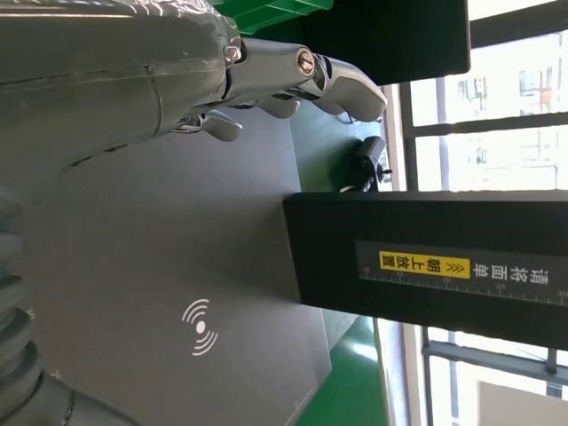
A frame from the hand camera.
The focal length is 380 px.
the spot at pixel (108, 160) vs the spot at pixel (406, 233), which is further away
Given the spot at pixel (108, 160) and the spot at pixel (406, 233), the farther one from the lens is the spot at pixel (406, 233).
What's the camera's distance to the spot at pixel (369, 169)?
The image puts the spot at pixel (369, 169) at a depth of 56.4 cm.
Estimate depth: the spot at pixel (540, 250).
In this image, the depth of the spot at pixel (540, 250) is roughly 31.5 cm.
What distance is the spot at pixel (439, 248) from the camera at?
Relative to the camera, the spot at pixel (439, 248) sits at a depth of 35.4 cm.
